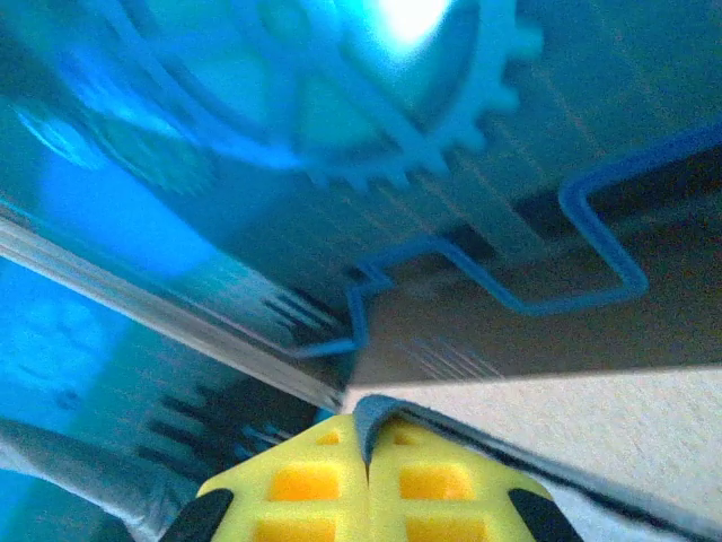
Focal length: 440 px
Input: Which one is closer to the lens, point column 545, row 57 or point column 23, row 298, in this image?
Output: point column 545, row 57
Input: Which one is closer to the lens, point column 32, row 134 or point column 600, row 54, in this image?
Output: point column 600, row 54
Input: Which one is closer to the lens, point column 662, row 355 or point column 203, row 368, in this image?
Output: point column 662, row 355
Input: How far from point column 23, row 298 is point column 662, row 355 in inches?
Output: 33
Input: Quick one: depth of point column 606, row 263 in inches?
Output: 14
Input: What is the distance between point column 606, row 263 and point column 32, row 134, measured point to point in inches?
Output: 21
